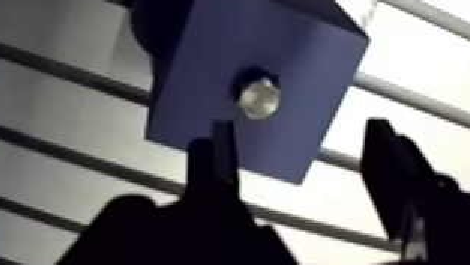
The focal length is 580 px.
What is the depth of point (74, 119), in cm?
32.0
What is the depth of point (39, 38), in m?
0.301
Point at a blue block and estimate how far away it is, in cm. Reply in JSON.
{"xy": [228, 21], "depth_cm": 22.7}
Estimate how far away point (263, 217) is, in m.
0.352
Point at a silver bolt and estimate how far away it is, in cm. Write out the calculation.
Position in the image: (260, 92)
Edges: (245, 114), (273, 86)
Size in the image = √((273 - 245)² + (114 - 86)²) = 40 px
Actual size ≈ 1.6 cm
Depth = focal length · actual size / size in the image = 580 · 1.6 / 40 = 23.2 cm
